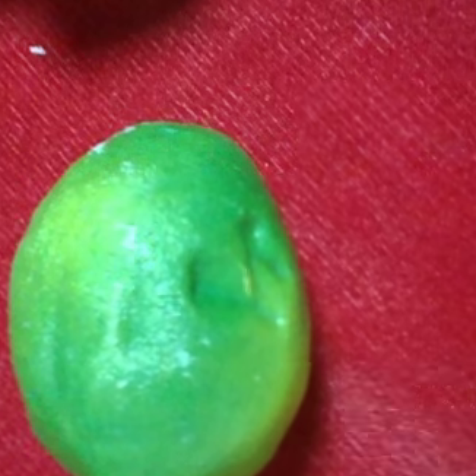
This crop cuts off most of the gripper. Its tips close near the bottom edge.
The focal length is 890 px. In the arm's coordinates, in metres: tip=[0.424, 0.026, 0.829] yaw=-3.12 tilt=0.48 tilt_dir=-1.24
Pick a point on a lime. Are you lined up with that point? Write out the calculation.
Lime: pixel (161, 311)
Going straight down, the gripper lands at: (252, 421)
Offset right in the image ≈ -0.016 m
Offset up in the image ≈ 0.020 m
Image right, in the arm's axes = (cos(yaw), sin(yaw)) = (cos(-3.12), sin(-3.12)) = (-1.000, -0.022)
Image up, in the arm's axes = (-sin(yaw), cos(yaw)) = (0.022, -1.000)
Move = offset right * image right + offset up * image up = -0.016 * (-1.000, -0.022) + 0.020 * (0.022, -1.000) = (0.016, -0.020) m
Target = tip + move = (0.424, 0.026) + (0.016, -0.020) = (0.440, 0.006) m
Length of the move = sqrt(0.016^2 + (-0.020)^2) = 0.026 m
Lined up (within 0.02 m)? 0.026 >= 0.02, so no
